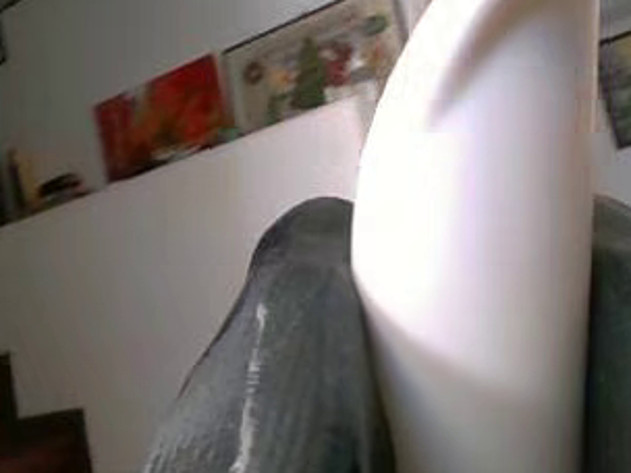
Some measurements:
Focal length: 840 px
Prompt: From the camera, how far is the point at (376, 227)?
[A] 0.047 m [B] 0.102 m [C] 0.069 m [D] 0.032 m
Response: C

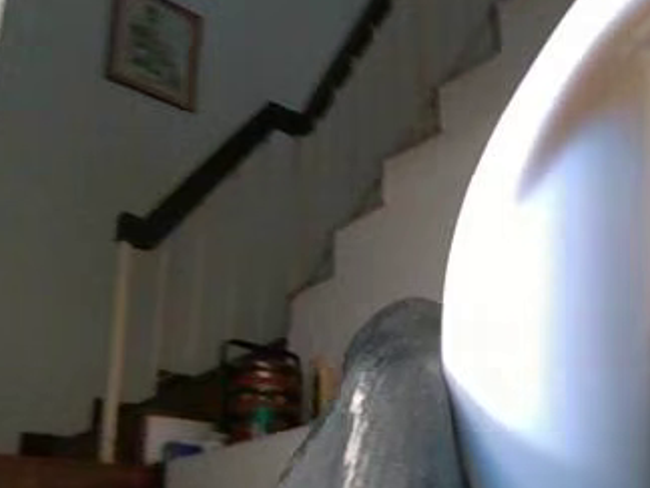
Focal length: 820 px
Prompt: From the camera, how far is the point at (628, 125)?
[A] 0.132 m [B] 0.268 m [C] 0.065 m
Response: C

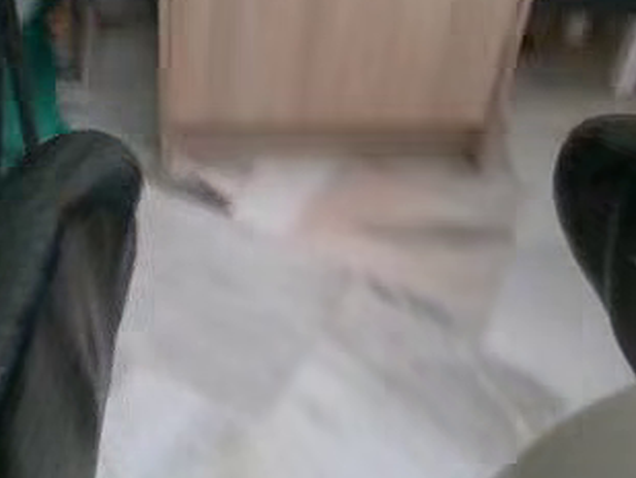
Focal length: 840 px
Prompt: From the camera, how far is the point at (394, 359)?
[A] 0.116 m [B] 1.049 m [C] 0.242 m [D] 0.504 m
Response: B

